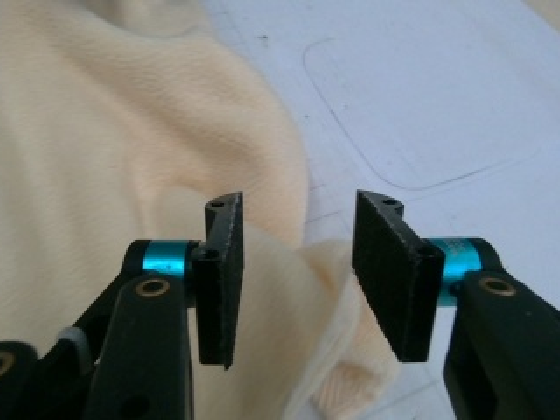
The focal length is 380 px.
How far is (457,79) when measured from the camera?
29.3cm

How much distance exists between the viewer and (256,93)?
0.195 meters

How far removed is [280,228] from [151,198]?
0.227 feet

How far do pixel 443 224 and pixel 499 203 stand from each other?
0.140 ft

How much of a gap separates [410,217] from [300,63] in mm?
141

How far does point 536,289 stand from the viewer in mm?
212

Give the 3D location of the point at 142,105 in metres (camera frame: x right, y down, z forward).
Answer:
(-0.073, -0.055, 0.198)

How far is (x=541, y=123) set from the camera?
0.278 metres

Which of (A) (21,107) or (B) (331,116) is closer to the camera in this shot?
(A) (21,107)

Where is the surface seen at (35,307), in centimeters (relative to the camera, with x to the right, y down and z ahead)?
(-11.4, 4.6, 17.1)

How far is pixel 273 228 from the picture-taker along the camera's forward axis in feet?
0.635

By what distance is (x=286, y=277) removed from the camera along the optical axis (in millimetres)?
167

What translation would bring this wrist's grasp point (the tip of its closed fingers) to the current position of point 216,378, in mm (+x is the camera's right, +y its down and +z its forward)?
(-30, 65, 47)

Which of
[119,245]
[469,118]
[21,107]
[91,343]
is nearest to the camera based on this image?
[91,343]

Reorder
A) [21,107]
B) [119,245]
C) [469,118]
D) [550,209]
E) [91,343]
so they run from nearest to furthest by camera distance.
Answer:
[91,343], [119,245], [21,107], [550,209], [469,118]

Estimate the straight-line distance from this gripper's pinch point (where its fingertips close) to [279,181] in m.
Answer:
0.081

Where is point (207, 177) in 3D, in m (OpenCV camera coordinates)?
(-0.038, -0.017, 0.196)

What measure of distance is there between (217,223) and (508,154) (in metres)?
0.242

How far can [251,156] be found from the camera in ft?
0.617

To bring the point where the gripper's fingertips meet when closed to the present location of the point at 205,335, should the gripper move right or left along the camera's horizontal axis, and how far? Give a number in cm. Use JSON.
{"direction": "left", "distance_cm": 1.8}

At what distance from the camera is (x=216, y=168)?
195mm

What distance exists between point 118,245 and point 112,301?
4.67 inches

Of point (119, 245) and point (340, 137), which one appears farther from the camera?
point (340, 137)

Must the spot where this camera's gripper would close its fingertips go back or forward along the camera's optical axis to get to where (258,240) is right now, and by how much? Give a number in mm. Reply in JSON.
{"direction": "forward", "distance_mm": 66}

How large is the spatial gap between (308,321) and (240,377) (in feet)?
0.120

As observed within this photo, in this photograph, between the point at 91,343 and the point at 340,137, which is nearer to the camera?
the point at 91,343

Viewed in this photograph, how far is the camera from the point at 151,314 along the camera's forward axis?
0.196 feet
